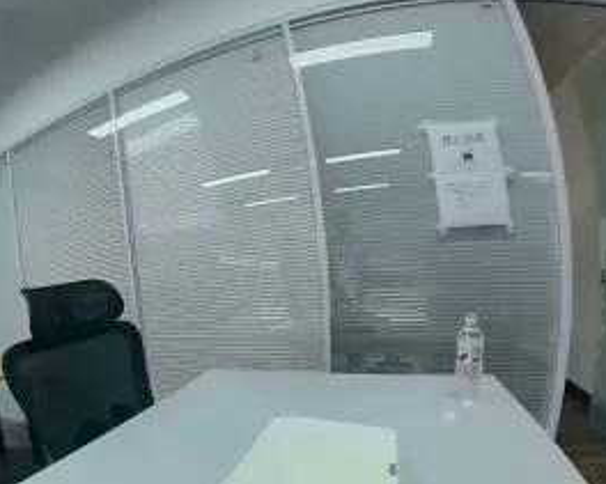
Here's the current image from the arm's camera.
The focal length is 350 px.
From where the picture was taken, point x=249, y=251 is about 1.76 meters away.
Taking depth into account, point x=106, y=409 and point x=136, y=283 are 1.18 meters apart.
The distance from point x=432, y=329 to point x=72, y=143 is 2.33 meters.
